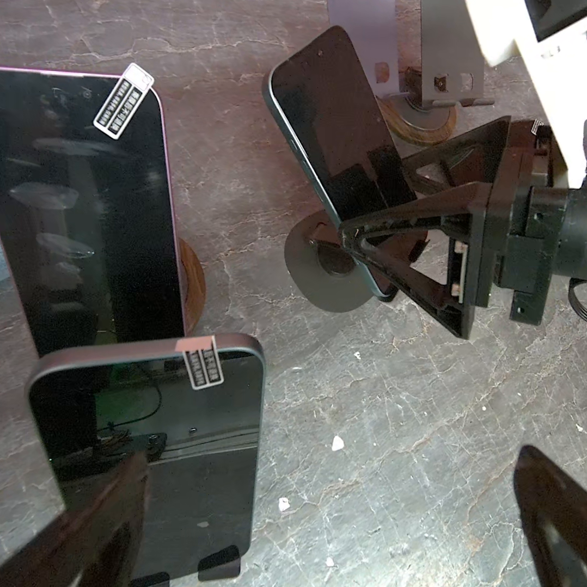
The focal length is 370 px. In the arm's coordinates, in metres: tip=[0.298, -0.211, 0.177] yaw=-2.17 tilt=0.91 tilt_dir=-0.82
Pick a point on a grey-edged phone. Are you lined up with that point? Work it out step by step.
Grey-edged phone: pixel (154, 444)
Where the gripper would land if lowered vertically: (258, 449)
Offset right in the image: about -0.049 m
Offset up in the image: about 0.005 m
Image right, in the arm's axes = (cos(yaw), sin(yaw)) = (cos(-2.17), sin(-2.17)) = (-0.564, -0.826)
Image up, in the arm's axes = (-sin(yaw), cos(yaw)) = (0.826, -0.564)
Move = offset right * image right + offset up * image up = -0.049 * (-0.564, -0.826) + 0.005 * (0.826, -0.564) = (0.032, 0.038) m
Target = tip + move = (0.298, -0.211) + (0.032, 0.038) = (0.330, -0.173) m
Length of the move = sqrt(0.032^2 + 0.038^2) = 0.050 m
Lined up (within 0.02 m)? 0.050 >= 0.02, so no
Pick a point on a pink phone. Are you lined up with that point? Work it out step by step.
Pink phone: pixel (68, 207)
Where the gripper would land if lowered vertically: (258, 449)
Offset right in the image: about -0.101 m
Offset up in the image: about 0.095 m
Image right, in the arm's axes = (cos(yaw), sin(yaw)) = (cos(-2.17), sin(-2.17)) = (-0.564, -0.826)
Image up, in the arm's axes = (-sin(yaw), cos(yaw)) = (0.826, -0.564)
Move = offset right * image right + offset up * image up = -0.101 * (-0.564, -0.826) + 0.095 * (0.826, -0.564) = (0.135, 0.030) m
Target = tip + move = (0.298, -0.211) + (0.135, 0.030) = (0.433, -0.181) m
Length of the move = sqrt(0.135^2 + 0.030^2) = 0.138 m
Lined up (within 0.02 m)? 0.138 >= 0.02, so no
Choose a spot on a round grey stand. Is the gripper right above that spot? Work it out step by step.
Round grey stand: pixel (322, 274)
Where the gripper would land if lowered vertically: (258, 449)
Offset right in the image: about 0.041 m
Offset up in the image: about 0.119 m
Image right, in the arm's axes = (cos(yaw), sin(yaw)) = (cos(-2.17), sin(-2.17)) = (-0.564, -0.826)
Image up, in the arm's axes = (-sin(yaw), cos(yaw)) = (0.826, -0.564)
Move = offset right * image right + offset up * image up = 0.041 * (-0.564, -0.826) + 0.119 * (0.826, -0.564) = (0.075, -0.101) m
Target = tip + move = (0.298, -0.211) + (0.075, -0.101) = (0.373, -0.312) m
Length of the move = sqrt(0.075^2 + (-0.101)^2) = 0.126 m
Lined up (within 0.02 m)? 0.126 >= 0.02, so no
